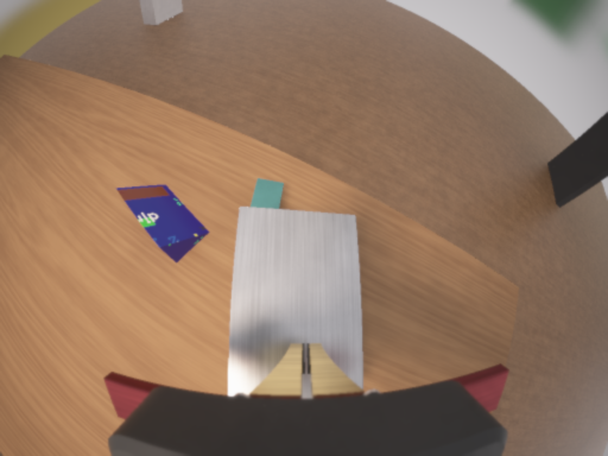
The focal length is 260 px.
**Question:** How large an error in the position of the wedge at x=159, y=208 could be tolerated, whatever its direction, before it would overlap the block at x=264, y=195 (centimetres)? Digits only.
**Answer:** 4.5

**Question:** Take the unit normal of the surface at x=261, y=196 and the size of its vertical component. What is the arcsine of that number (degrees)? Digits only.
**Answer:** 90

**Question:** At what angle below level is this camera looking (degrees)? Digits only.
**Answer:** 65

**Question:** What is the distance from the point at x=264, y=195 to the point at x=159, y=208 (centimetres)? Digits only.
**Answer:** 10.4

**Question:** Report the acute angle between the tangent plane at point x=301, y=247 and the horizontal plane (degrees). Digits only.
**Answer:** 0

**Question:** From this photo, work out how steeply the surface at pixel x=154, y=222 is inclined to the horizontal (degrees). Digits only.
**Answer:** 47

